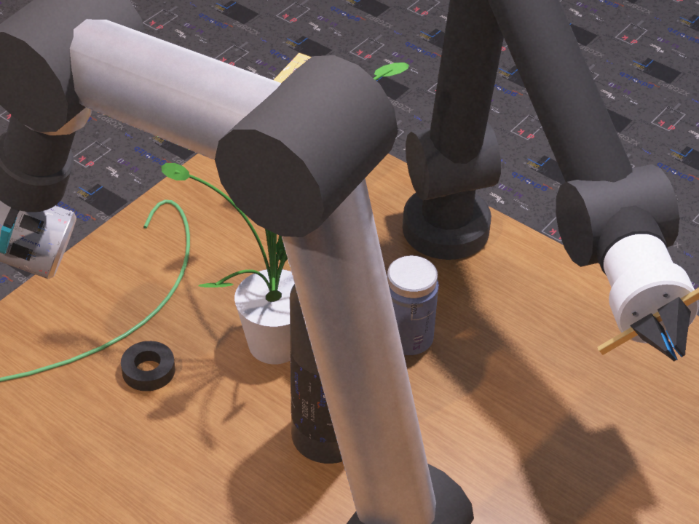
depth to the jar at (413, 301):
1.66 m
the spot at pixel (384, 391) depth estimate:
1.24 m
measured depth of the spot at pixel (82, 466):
1.61 m
